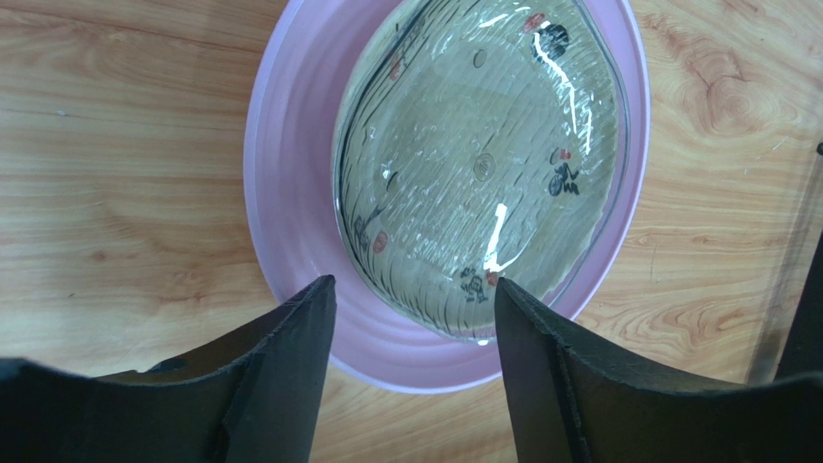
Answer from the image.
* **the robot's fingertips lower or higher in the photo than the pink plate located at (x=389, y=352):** higher
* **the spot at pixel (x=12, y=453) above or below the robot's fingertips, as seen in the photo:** below
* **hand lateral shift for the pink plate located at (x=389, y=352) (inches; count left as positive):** 0.4
